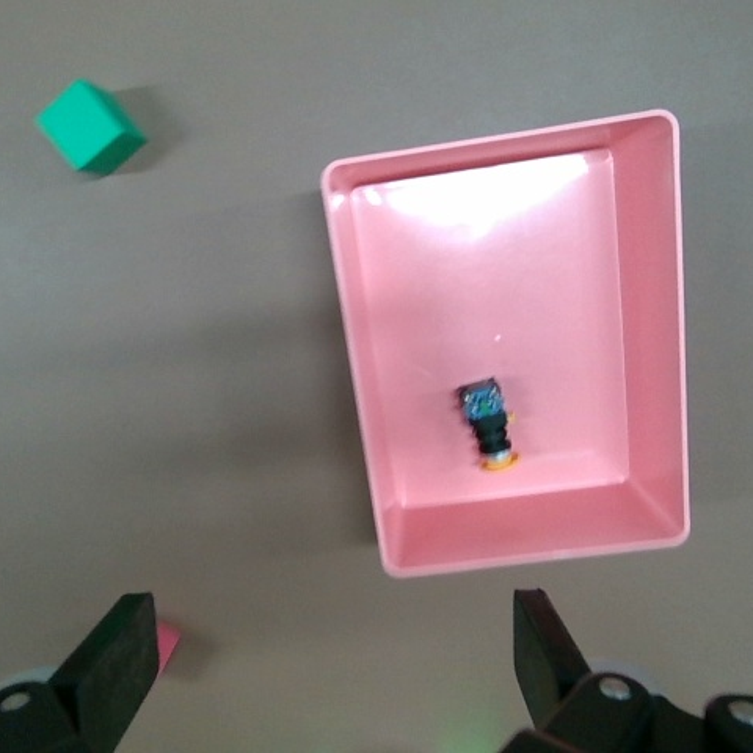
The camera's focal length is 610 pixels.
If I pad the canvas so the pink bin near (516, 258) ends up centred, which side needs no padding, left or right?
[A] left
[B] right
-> A
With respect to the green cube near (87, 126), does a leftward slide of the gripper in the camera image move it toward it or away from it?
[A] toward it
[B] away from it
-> A
